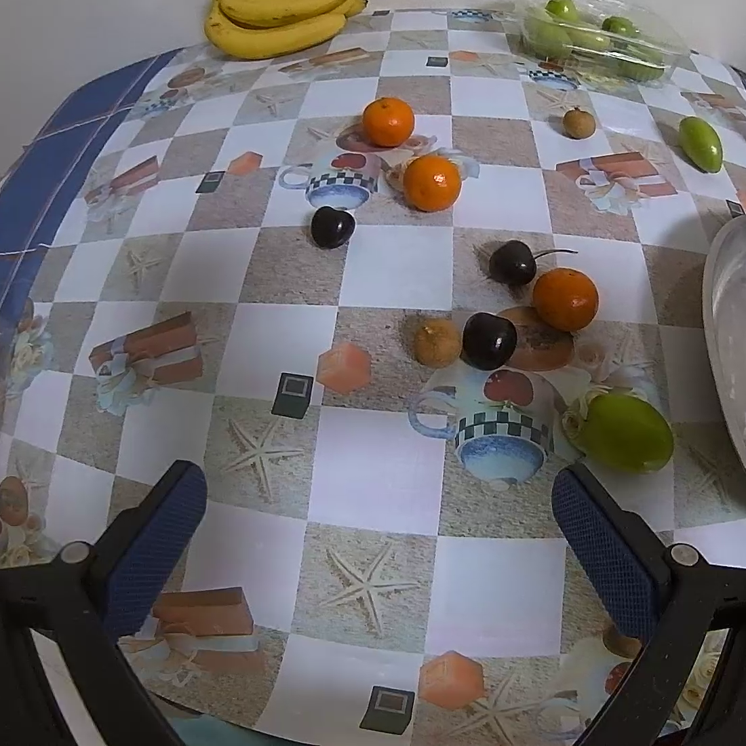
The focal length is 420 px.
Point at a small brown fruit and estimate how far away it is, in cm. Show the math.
Pixel: (437, 343)
Opposite edges: (437, 318), (437, 367)
Size in the image = 367 - 318 = 49 px
Real size: about 2.5 cm
Depth = focal length * real size / size in the image = 420 * 2.5 / 49 = 21.4 cm
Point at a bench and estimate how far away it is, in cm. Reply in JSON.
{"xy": [382, 475], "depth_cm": 20.5}
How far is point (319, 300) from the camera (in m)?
0.251
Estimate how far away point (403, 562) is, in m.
0.186
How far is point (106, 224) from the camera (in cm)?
31.4
